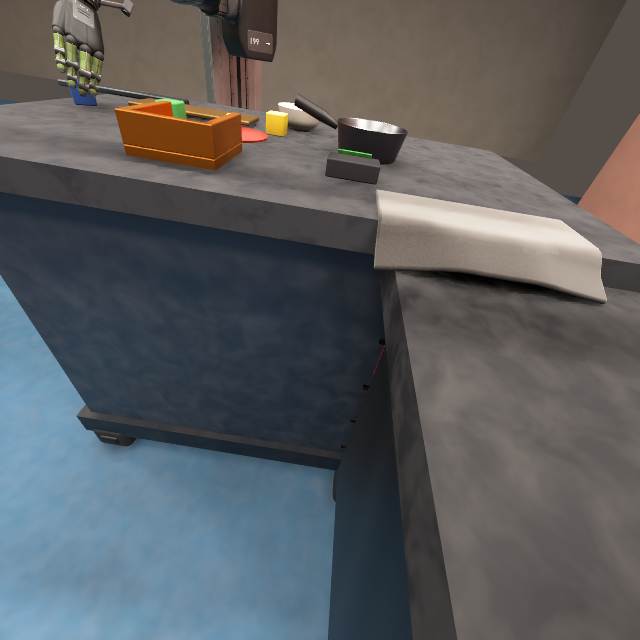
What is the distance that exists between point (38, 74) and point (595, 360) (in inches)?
408.50

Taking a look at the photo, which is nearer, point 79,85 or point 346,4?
point 79,85

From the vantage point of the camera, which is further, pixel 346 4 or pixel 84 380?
pixel 346 4

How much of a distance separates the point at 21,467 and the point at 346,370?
3.461ft

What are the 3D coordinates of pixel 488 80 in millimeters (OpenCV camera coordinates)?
(3261, -4635, 5808)

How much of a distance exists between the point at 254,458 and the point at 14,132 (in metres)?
0.98

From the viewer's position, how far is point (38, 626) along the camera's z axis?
0.68m

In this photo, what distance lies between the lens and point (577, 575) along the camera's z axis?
159 millimetres

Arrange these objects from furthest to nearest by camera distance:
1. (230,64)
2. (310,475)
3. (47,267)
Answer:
(230,64)
(310,475)
(47,267)

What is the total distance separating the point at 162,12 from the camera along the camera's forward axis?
5666mm

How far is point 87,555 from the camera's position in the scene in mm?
784

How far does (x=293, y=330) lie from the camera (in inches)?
23.93

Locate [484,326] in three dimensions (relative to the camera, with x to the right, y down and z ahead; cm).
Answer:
(17.3, 0.7, 31.6)

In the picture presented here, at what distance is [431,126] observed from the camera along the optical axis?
20.902 feet

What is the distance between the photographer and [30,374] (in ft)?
3.78

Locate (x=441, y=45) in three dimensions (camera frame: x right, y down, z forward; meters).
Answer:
(2.252, -5.089, 5.563)

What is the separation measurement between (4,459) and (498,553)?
4.422ft

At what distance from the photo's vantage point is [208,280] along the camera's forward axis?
1.803 feet

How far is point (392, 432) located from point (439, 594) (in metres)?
0.29

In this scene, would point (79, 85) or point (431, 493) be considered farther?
point (79, 85)

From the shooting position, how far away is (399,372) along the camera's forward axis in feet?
0.95

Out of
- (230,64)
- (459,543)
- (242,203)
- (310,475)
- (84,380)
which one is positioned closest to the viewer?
(459,543)

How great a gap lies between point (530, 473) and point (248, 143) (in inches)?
27.33
